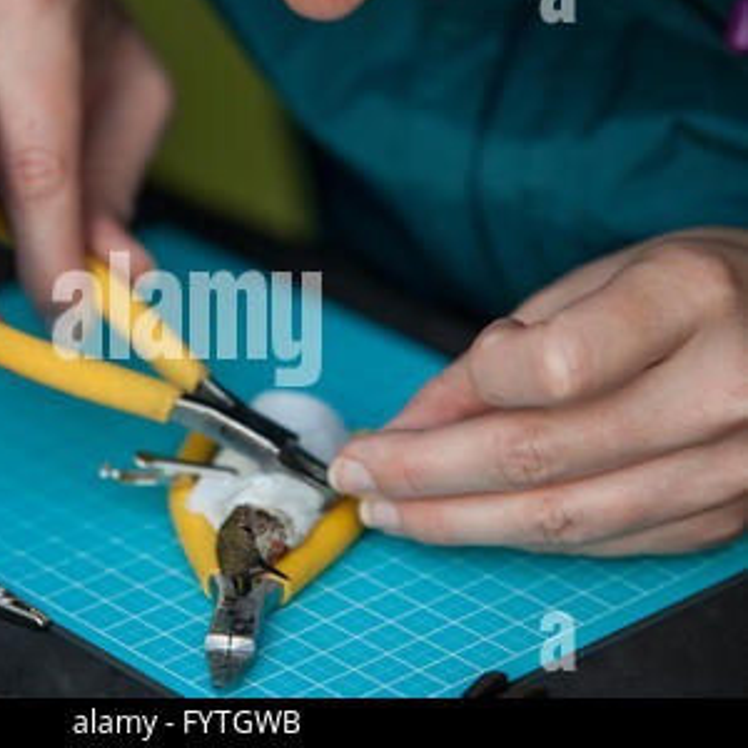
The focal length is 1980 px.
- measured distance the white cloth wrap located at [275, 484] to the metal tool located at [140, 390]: 3.8 cm
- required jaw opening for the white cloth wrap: 3.0 cm
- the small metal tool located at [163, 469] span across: 0.7 cm
